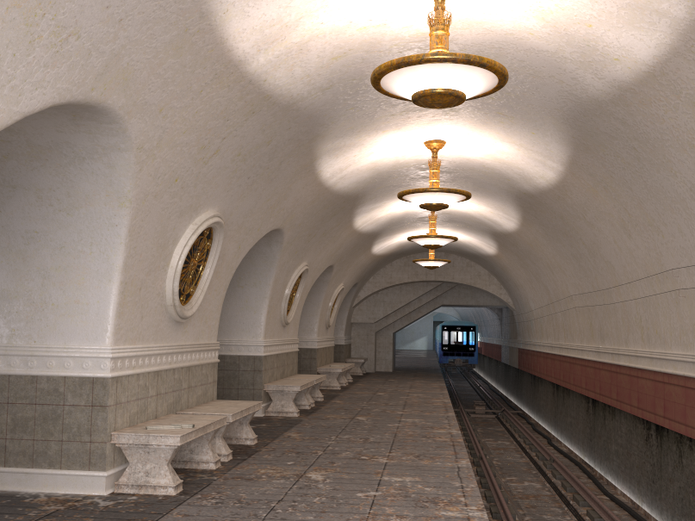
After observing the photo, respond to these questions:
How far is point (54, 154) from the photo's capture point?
586 centimetres

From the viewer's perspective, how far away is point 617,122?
7.40 meters

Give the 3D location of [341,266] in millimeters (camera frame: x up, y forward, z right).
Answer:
(-145, 18140, -144)

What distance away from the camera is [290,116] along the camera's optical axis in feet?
25.4

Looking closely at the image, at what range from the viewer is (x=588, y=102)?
741 cm

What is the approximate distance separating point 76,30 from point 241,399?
8.76 metres

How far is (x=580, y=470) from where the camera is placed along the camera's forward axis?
45.0ft

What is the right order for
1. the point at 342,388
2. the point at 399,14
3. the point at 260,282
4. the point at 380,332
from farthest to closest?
the point at 380,332 > the point at 342,388 > the point at 260,282 > the point at 399,14

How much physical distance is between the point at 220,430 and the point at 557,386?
11.7m

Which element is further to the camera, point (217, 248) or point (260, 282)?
point (260, 282)

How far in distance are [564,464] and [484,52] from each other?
31.8ft

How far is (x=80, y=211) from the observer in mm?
6246

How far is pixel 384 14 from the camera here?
622 centimetres

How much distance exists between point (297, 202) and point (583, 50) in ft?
17.0

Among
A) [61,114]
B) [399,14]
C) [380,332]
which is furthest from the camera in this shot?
[380,332]

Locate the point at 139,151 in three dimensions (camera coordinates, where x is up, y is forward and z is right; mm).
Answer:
(830, 5857, -1589)

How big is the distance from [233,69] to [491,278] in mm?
19325

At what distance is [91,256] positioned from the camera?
641 centimetres

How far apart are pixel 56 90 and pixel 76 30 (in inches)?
15.8

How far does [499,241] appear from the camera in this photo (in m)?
17.9

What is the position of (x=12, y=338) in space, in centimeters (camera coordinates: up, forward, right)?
(-67, 652, -287)

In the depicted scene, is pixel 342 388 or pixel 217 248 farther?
pixel 342 388

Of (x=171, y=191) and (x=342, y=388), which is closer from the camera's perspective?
(x=171, y=191)
